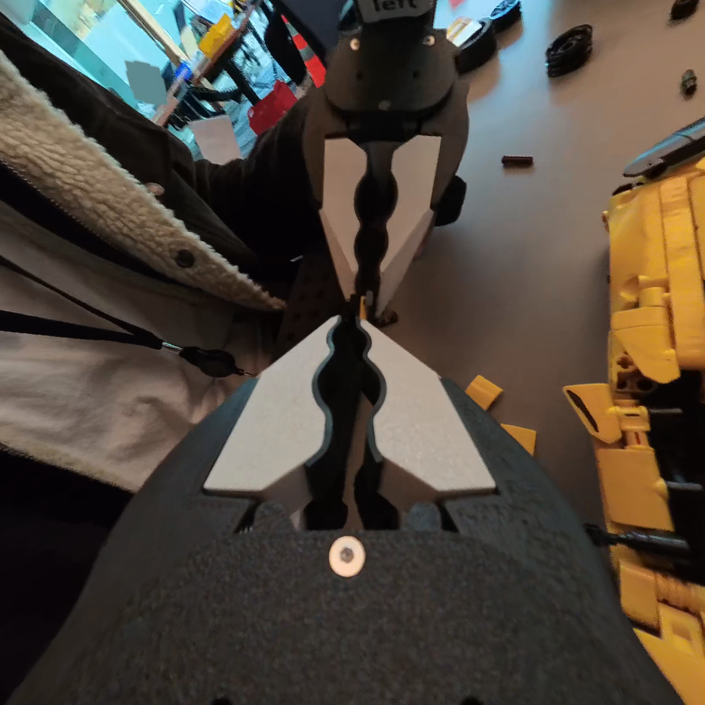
Prompt: At what distance from the camera does the spot at pixel 480,192 appear?
Response: 24.5 centimetres

Prompt: Say the depth of the spot at pixel 338,298.
Response: 26.0 centimetres

Prompt: From the camera, how far is the spot at pixel 537,243?
Response: 19.9 centimetres

Prompt: How far is the spot at pixel 656,397 from the spot at pixel 202,48?
Response: 380.4 centimetres

Prompt: Looking at this photo, would you say the spot at pixel 657,95 is nearer to the camera than the spot at pixel 656,397?
Response: No

Prompt: What's the camera's distance to the spot at pixel 202,48?
Response: 251.2 centimetres

